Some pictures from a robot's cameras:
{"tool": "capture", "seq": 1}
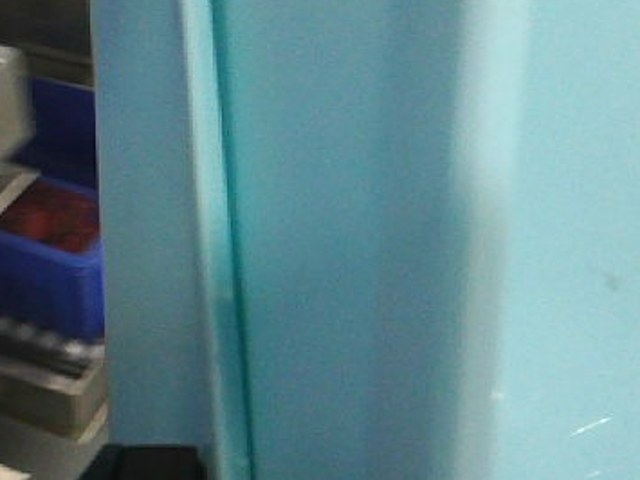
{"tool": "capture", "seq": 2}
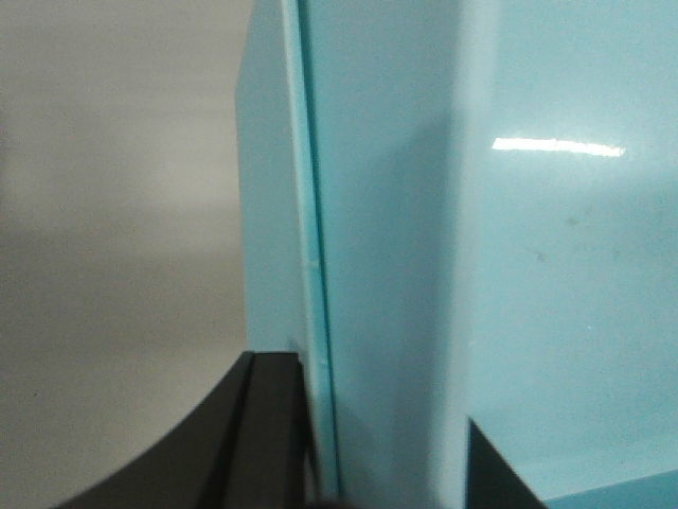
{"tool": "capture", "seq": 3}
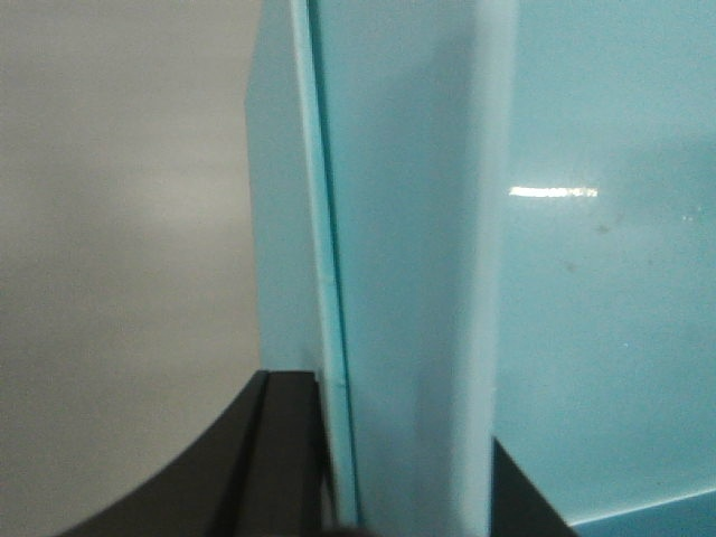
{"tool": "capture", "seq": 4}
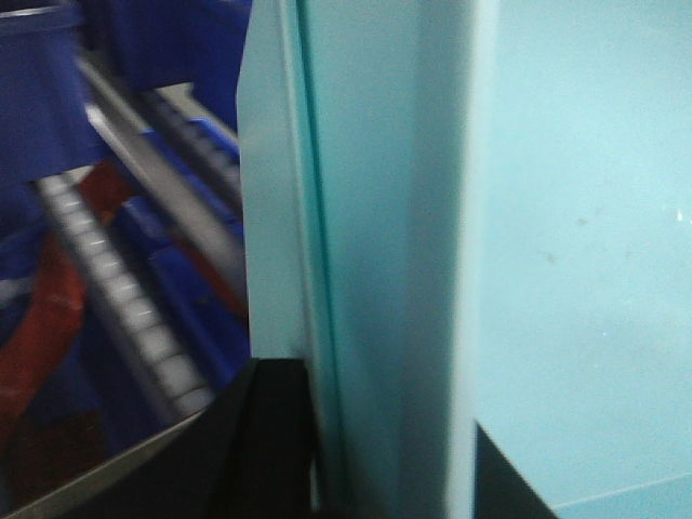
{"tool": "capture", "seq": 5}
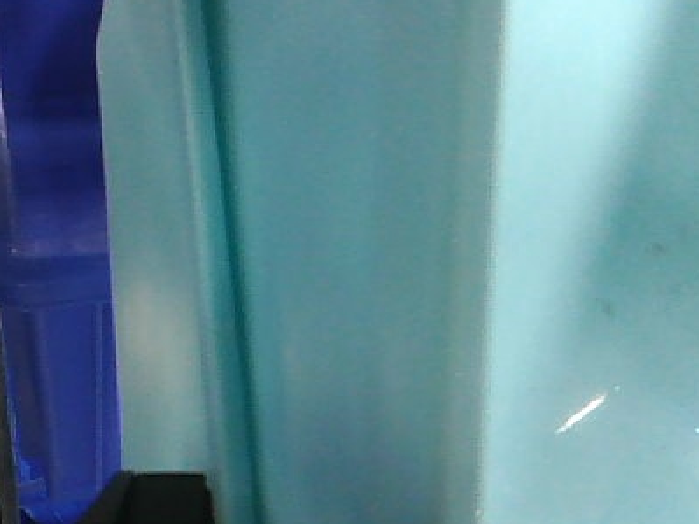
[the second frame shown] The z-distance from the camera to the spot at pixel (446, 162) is 2.4 inches.
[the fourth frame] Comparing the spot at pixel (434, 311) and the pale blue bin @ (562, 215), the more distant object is the pale blue bin @ (562, 215).
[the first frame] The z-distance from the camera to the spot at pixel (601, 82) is 7.2 inches.
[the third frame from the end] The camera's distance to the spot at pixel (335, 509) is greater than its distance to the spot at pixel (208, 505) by 1.1 inches.
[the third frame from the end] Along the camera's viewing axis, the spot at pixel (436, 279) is 2.7 inches out.
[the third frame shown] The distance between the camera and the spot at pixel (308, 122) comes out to 4.4 inches.
